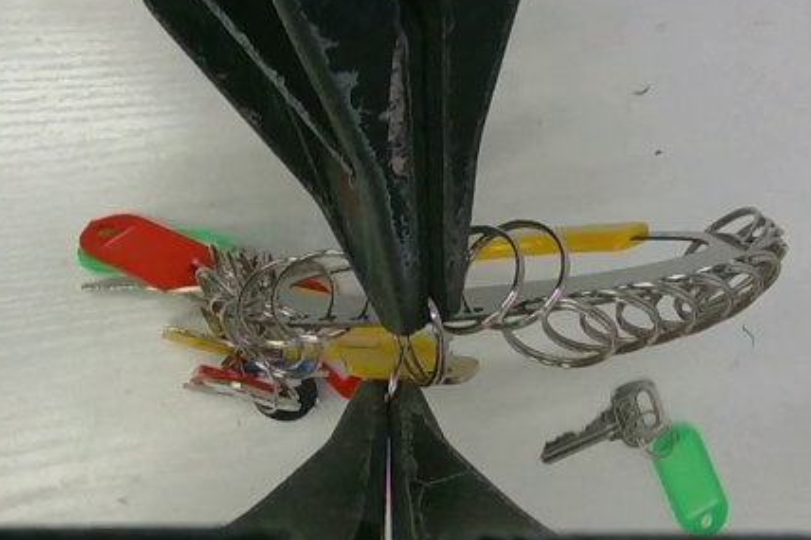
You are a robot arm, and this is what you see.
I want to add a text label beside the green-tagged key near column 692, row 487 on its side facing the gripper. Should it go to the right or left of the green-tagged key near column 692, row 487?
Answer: left
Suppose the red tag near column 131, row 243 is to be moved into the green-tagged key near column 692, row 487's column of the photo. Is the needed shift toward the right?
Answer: yes
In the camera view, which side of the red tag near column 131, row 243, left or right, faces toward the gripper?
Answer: right
